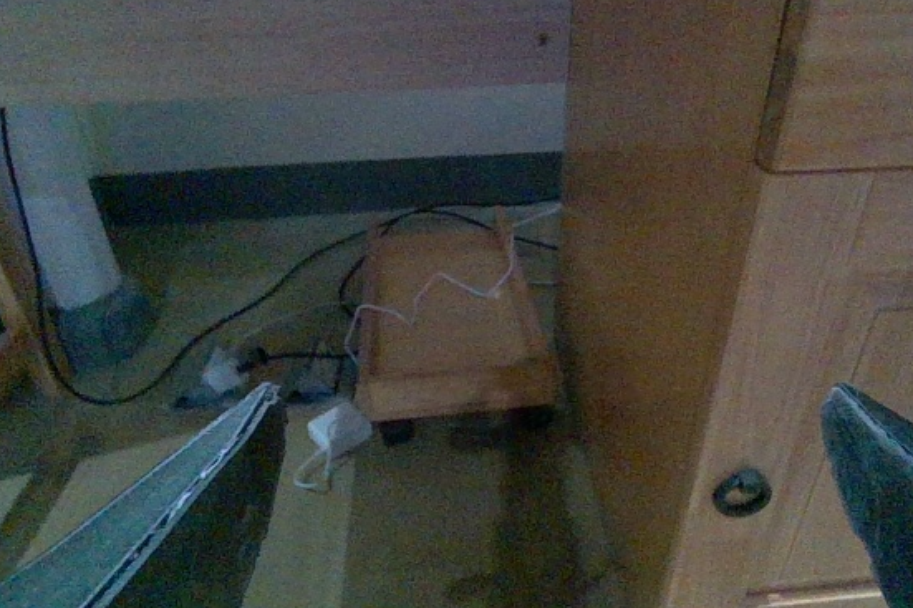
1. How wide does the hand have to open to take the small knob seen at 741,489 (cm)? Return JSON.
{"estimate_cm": 4.0}
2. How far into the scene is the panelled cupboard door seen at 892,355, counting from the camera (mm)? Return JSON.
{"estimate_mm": 414}
